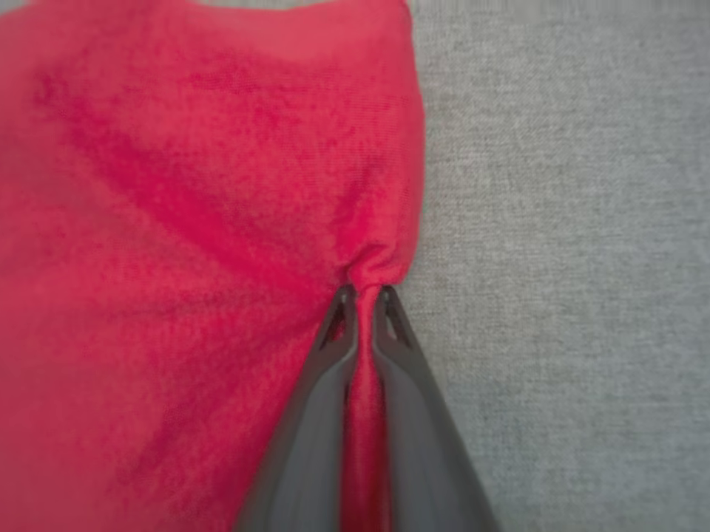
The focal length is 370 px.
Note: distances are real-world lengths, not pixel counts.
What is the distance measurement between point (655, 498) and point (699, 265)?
6.3 centimetres

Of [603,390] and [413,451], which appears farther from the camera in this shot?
[603,390]

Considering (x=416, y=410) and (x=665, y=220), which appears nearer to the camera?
(x=416, y=410)

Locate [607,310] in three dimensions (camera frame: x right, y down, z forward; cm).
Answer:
(6.7, 1.2, 9.7)

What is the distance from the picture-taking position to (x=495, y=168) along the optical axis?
0.10m

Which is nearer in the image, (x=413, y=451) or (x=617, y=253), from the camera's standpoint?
(x=413, y=451)

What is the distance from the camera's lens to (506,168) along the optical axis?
0.10 m

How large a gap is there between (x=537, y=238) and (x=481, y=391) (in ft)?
0.15

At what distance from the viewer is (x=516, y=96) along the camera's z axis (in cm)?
10.7

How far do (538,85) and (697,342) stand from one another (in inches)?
3.26

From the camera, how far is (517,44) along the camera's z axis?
110 millimetres

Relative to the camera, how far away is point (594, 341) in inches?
3.81

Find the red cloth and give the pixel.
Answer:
[135, 258]

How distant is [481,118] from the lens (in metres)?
0.11

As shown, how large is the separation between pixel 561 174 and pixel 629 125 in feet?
0.08

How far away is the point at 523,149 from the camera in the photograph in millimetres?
105

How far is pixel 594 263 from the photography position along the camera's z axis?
3.88 inches

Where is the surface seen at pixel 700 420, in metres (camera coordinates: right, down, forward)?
(0.090, 0.040, 0.092)
